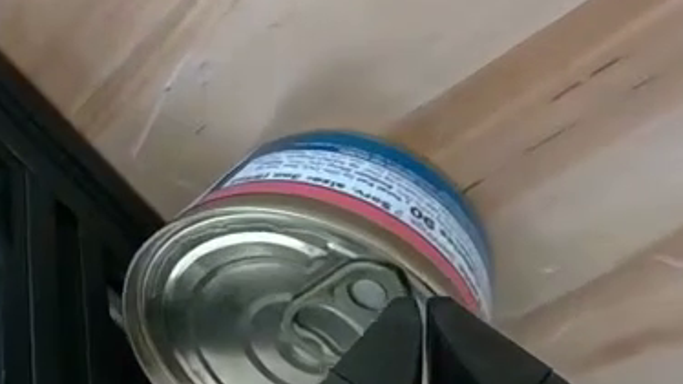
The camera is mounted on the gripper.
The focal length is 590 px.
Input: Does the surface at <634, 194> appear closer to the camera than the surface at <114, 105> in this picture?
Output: Yes
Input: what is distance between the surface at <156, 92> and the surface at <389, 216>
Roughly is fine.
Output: 83 millimeters
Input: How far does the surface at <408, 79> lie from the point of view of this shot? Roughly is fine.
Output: 142 millimeters
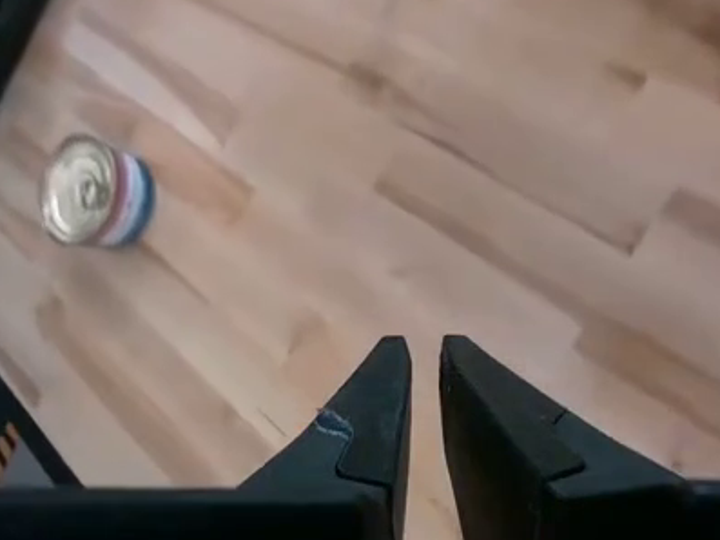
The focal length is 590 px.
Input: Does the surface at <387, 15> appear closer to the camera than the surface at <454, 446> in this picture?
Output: No
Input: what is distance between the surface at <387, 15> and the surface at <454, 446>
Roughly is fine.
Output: 356 millimeters
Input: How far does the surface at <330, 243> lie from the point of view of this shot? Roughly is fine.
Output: 389 millimeters
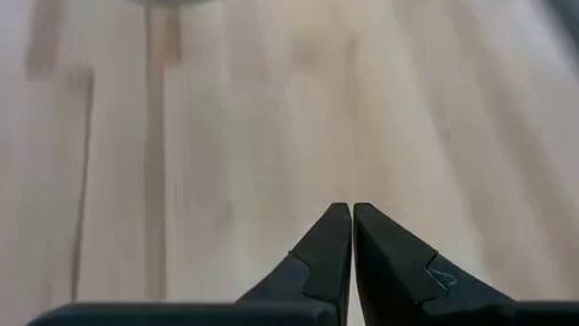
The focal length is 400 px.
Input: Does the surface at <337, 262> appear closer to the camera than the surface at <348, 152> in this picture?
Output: Yes
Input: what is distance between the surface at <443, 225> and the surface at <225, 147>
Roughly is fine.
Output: 143 millimeters
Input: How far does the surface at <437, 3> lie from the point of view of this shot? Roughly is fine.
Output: 326 millimeters
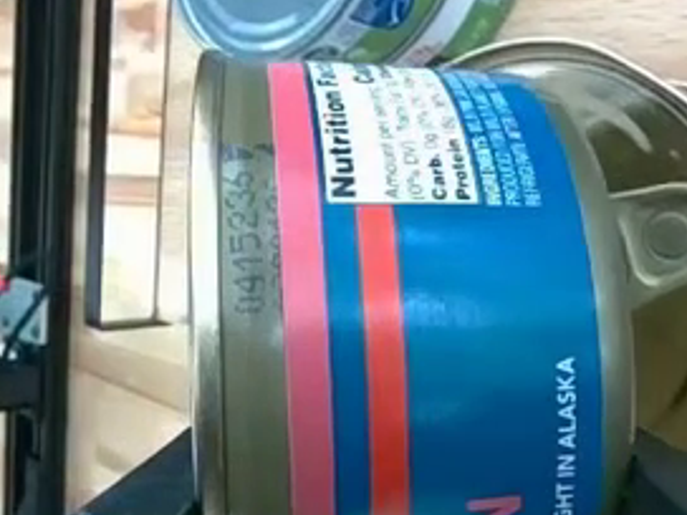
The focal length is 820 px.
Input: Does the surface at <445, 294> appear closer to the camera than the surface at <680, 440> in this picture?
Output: Yes
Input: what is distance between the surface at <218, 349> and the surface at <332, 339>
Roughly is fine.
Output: 11 millimeters
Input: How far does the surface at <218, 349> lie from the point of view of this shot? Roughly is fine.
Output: 78 millimeters
